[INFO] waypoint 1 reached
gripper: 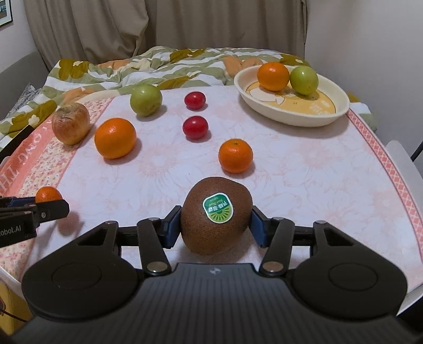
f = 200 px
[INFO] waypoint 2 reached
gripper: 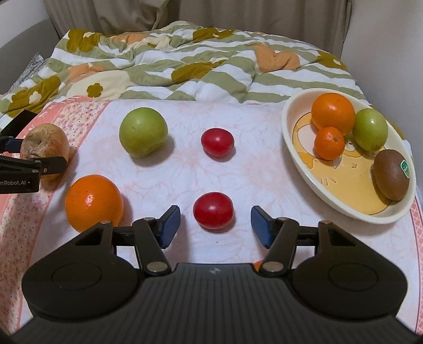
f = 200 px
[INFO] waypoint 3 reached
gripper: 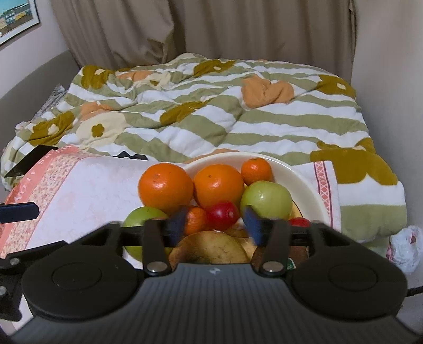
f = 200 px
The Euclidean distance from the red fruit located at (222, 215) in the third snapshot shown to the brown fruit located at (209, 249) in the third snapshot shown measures 2 in.
